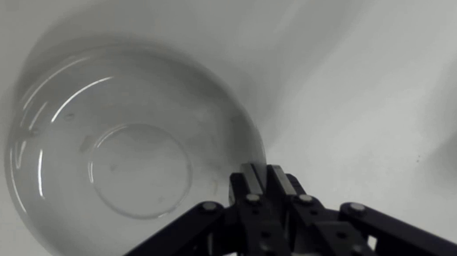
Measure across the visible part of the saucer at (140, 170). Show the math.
Actual size ≈ 15.2 cm
Opposite edges: (13, 200), (226, 90)
Apparent size = √((226 - 13)² + (200 - 90)²) = 240 px
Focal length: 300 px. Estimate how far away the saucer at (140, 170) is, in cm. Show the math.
Depth = focal length · actual size / apparent size = 300 · 15.2 / 240 = 19.0 cm
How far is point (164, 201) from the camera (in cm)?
19.8
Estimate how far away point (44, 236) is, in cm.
20.3
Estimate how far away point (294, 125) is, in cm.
17.7
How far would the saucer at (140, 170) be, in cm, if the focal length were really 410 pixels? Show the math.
Depth = focal length · actual size / apparent size = 410 · 15.2 / 240 = 26.0 cm
